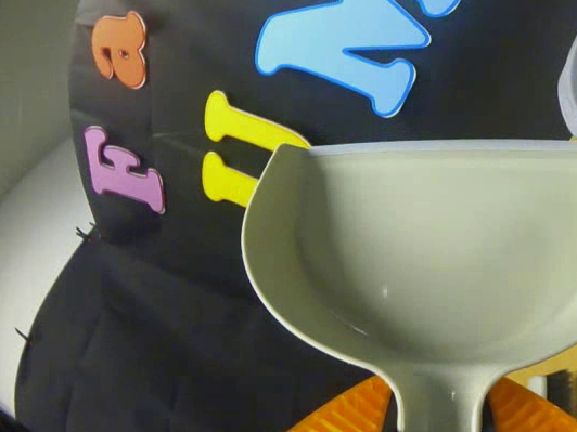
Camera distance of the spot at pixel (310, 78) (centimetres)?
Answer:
Looks like 61.5cm.
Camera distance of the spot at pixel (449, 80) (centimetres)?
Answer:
Looks like 50.8cm.
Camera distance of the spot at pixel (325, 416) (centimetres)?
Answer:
Looks like 10.2cm.
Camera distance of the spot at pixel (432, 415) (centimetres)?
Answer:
Looks like 9.0cm.
